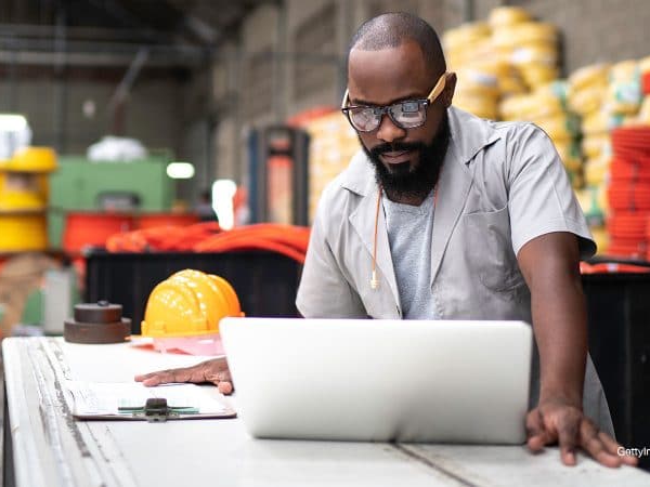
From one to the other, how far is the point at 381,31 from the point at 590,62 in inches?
266

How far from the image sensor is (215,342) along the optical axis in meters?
2.70

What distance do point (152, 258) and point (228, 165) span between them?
17.4 metres

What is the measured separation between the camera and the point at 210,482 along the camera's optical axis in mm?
1371

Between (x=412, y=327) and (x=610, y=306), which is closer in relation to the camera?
(x=412, y=327)

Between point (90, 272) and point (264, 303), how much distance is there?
0.85 m

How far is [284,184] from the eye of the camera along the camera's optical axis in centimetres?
955

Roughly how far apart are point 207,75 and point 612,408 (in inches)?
830

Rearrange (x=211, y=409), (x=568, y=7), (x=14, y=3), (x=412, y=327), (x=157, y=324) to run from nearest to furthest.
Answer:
1. (x=412, y=327)
2. (x=211, y=409)
3. (x=157, y=324)
4. (x=568, y=7)
5. (x=14, y=3)

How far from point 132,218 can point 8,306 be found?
1.70 metres

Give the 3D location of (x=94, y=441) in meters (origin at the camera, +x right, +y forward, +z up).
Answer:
(-0.37, 1.56, -0.32)

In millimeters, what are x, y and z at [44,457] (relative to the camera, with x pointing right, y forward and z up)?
(-427, 1465, -326)

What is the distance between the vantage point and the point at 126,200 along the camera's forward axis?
1176 centimetres

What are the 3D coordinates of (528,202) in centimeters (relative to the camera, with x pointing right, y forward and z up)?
(40, 194, 8)

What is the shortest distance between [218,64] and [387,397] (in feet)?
73.5

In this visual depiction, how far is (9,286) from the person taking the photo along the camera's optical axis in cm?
1054

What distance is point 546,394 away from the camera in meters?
1.61

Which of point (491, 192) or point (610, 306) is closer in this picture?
point (491, 192)

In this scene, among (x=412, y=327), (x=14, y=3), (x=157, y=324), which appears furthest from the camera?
(x=14, y=3)

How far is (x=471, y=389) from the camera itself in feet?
4.80

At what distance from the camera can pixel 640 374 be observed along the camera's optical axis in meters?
3.62

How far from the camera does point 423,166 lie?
6.60ft
